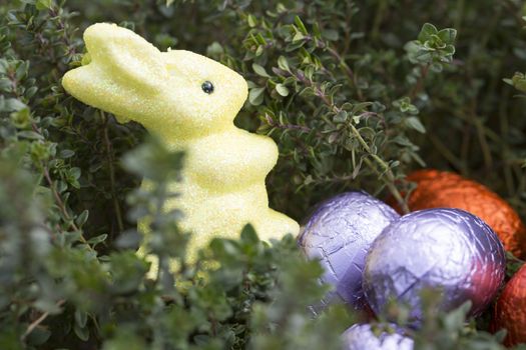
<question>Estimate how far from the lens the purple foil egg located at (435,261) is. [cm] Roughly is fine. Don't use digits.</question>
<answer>twenty-seven centimetres</answer>
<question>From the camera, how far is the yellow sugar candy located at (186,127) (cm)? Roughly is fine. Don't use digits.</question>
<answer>twenty-eight centimetres</answer>
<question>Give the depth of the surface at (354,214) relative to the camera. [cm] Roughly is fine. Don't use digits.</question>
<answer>twenty-nine centimetres</answer>
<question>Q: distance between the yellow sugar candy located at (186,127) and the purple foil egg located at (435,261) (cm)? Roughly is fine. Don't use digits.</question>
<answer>seven centimetres</answer>
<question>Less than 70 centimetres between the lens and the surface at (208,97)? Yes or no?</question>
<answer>yes</answer>
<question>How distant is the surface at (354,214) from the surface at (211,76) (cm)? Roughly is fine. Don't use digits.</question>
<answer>five centimetres</answer>
